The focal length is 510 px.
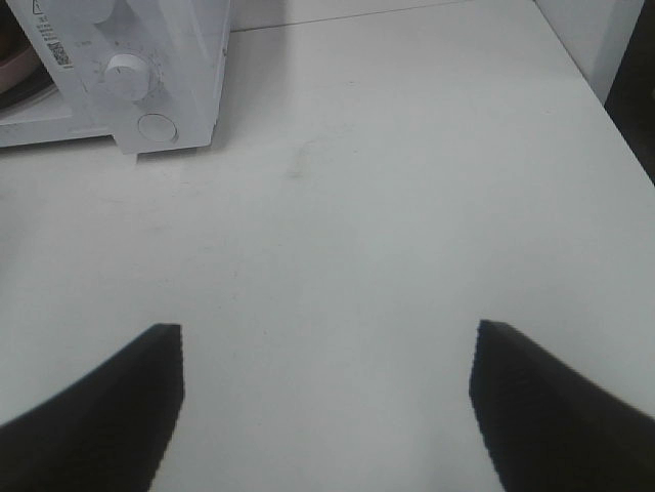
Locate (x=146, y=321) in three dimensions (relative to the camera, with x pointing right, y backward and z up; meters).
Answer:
(-0.144, -0.408, -0.075)

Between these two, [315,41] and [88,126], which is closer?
[88,126]

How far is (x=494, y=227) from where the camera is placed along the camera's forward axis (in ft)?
1.426

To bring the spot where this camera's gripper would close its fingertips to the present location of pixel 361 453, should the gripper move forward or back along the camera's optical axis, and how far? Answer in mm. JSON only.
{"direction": "forward", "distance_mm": 207}

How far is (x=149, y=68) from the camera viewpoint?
1.457ft

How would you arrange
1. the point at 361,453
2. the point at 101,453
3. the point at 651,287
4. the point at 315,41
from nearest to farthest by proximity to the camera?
1. the point at 101,453
2. the point at 361,453
3. the point at 651,287
4. the point at 315,41

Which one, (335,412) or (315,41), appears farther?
(315,41)

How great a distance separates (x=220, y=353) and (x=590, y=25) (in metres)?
0.489

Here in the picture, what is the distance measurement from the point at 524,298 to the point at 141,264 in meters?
0.316

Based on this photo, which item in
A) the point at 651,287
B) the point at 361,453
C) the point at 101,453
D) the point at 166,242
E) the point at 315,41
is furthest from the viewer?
the point at 315,41

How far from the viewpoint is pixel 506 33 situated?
2.042ft

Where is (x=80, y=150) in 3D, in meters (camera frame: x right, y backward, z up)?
(-0.266, -0.555, 0.082)

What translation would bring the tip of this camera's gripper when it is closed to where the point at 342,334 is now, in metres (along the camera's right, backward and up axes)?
(0.011, -0.262, -0.050)

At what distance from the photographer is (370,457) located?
1.066ft

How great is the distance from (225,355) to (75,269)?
170mm

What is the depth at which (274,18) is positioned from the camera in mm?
694

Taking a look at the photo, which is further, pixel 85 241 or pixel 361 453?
pixel 85 241

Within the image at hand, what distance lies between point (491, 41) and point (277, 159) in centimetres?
30.6

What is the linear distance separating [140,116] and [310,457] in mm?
337

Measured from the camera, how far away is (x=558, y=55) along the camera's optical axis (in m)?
0.583

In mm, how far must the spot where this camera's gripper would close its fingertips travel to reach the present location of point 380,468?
235

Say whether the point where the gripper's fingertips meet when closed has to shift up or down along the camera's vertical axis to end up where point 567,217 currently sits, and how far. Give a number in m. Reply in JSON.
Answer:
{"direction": "up", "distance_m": 0.038}

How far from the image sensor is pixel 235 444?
1.112ft

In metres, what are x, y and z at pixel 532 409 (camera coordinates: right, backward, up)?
(0.037, -0.092, -0.033)

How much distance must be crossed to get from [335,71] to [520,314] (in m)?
0.359

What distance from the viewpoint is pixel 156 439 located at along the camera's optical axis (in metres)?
0.103

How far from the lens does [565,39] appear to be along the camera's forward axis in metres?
0.591
